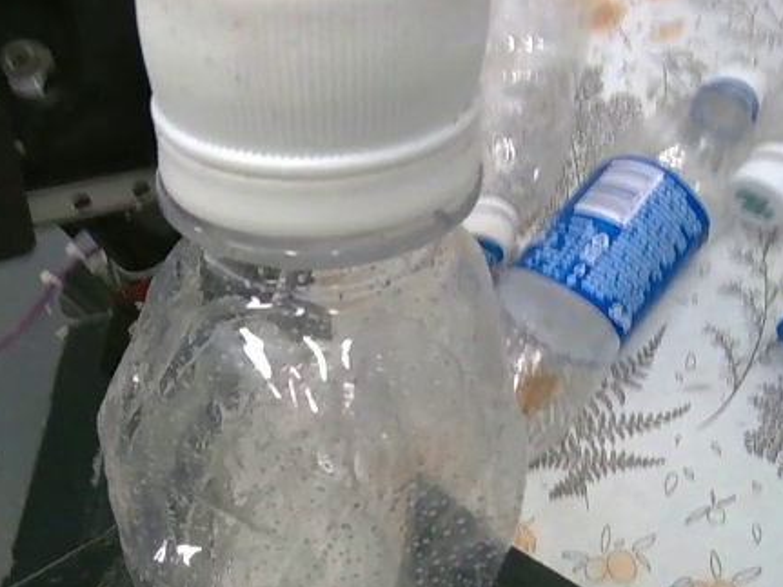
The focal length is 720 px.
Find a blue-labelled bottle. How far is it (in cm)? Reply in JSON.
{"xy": [584, 284], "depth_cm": 29.9}
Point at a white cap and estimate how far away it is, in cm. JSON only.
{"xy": [317, 100], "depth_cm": 5.9}
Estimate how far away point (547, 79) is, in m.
0.431
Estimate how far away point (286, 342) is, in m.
0.070
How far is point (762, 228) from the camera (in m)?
0.335
